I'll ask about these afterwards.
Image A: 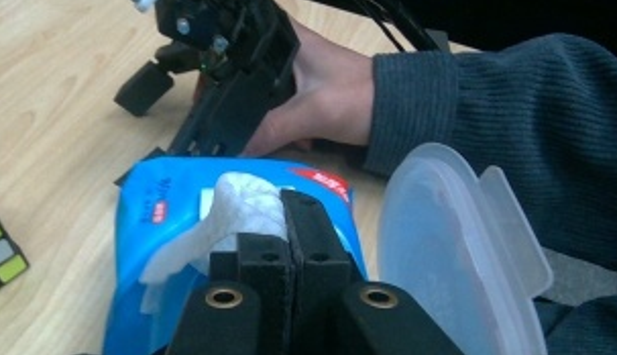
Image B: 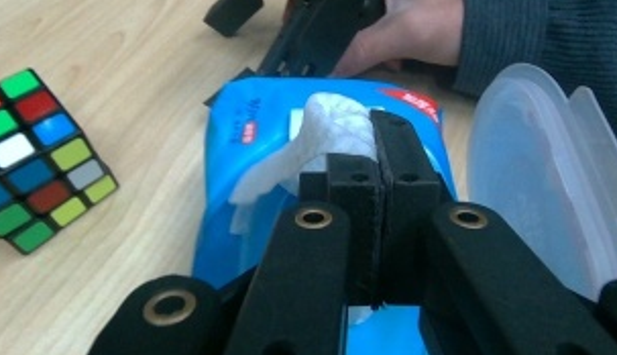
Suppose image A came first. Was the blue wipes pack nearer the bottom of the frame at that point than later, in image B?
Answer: Yes
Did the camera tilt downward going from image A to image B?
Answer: Yes
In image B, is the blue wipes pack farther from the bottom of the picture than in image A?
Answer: Yes
